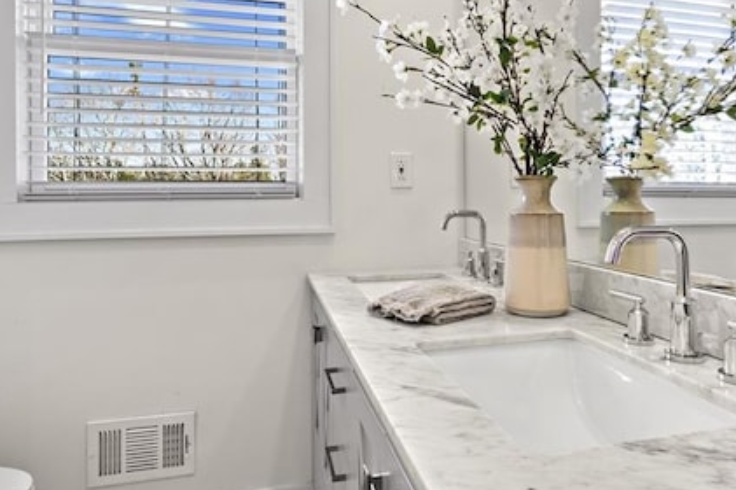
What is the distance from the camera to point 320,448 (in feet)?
6.01

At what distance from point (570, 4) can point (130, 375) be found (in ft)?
5.44

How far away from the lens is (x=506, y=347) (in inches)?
48.9

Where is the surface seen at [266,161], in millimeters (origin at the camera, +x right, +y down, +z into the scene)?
(-326, -273, 2014)

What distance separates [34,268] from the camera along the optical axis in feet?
6.18

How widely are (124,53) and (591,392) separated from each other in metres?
1.62

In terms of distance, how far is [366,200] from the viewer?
2.07 meters

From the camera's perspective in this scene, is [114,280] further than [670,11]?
Yes

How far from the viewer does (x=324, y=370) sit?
1.71 m

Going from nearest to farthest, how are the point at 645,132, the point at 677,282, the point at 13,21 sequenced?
1. the point at 677,282
2. the point at 645,132
3. the point at 13,21

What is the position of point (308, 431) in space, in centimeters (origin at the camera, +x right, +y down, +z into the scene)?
(-19, 61, 208)

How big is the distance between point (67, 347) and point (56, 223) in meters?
0.37

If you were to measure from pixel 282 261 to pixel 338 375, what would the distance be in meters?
0.68

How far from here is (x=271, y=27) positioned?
1974mm

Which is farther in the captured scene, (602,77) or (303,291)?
(303,291)

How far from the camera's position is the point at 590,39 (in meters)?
1.43

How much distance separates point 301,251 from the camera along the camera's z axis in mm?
2037

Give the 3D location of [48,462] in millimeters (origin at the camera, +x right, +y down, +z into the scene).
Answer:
(-929, 631, 1930)

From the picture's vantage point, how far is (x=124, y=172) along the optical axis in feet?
6.30

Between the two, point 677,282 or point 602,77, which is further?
point 602,77

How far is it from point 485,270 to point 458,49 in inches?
29.2

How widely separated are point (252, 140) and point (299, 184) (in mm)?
205

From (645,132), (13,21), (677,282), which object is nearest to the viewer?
(677,282)
